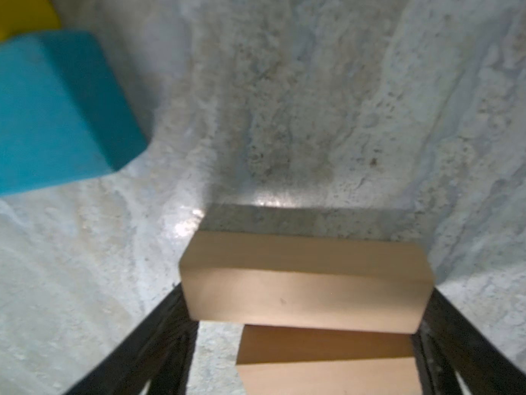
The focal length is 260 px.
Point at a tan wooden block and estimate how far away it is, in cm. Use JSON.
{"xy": [264, 279], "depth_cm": 7.4}
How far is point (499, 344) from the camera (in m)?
0.116
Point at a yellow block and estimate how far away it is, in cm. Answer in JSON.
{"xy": [13, 10], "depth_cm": 5.0}
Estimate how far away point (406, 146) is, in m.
0.075
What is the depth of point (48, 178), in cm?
6.0
